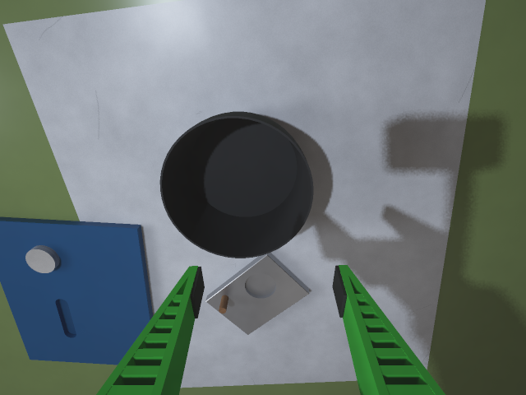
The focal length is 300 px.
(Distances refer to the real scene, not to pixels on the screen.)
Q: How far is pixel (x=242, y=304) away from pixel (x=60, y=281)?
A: 20 centimetres.
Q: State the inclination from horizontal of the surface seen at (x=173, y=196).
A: 87 deg.
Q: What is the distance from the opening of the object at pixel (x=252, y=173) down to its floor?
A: 6 centimetres.
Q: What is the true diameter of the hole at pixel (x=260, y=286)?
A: 3 centimetres.
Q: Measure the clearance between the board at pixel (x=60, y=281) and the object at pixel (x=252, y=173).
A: 7 centimetres.
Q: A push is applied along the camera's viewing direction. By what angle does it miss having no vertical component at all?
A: 66 deg.
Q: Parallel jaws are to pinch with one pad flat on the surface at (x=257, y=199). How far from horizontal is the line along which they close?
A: 90 deg.
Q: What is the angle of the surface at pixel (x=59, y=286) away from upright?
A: 90 deg.
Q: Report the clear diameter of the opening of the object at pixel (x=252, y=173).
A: 11 centimetres.
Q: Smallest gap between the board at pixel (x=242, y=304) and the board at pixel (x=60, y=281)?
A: 6 centimetres.
